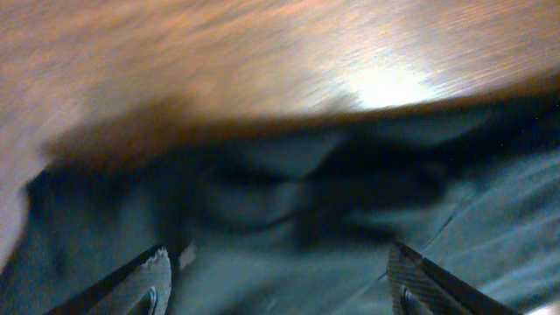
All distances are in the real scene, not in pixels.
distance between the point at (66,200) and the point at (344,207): 140 mm
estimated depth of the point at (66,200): 126 mm
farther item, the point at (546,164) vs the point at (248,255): the point at (546,164)
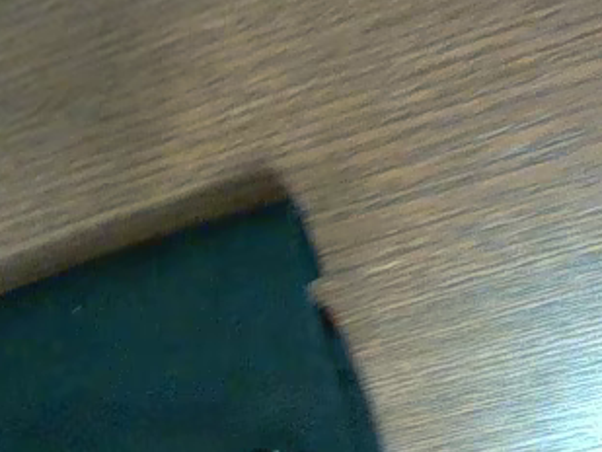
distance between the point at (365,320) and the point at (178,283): 49 mm
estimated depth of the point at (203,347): 163 mm
